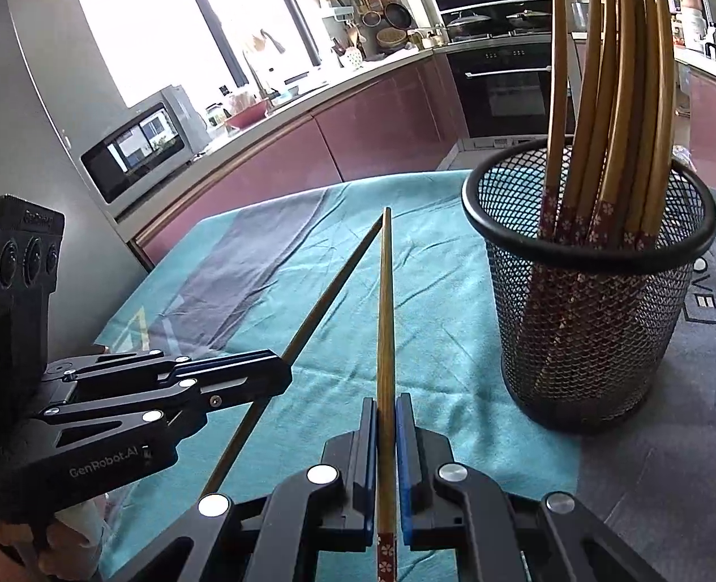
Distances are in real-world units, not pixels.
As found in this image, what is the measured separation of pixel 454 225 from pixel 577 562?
24.7cm

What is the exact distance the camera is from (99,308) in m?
0.512

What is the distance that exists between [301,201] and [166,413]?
0.336 m

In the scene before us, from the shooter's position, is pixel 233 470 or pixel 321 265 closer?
pixel 233 470

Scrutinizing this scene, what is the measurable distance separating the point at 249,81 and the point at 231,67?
0.440ft

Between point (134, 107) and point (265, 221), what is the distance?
73.8cm

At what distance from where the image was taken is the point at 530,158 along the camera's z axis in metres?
0.120

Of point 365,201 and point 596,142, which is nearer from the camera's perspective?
point 596,142

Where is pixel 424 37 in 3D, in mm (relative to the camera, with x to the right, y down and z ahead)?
(457, -1916, 2067)

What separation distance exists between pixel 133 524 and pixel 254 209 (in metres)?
0.404

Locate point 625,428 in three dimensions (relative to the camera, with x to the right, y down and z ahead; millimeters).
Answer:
(112, 55, 106)

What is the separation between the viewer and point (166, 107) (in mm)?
782

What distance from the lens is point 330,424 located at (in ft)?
0.558

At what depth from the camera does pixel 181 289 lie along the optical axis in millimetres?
386

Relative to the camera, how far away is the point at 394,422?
0.345 feet

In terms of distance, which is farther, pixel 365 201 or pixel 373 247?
pixel 365 201

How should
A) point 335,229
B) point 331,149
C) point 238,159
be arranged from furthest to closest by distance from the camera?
point 331,149, point 238,159, point 335,229

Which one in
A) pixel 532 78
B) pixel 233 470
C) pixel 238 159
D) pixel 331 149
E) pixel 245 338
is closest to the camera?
pixel 233 470

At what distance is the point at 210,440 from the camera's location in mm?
191

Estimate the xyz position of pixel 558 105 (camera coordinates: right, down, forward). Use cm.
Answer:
(7.1, -7.0, 9.9)

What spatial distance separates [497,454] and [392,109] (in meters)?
1.697

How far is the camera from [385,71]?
56.93 inches

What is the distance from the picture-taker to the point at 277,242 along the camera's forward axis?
0.360 meters
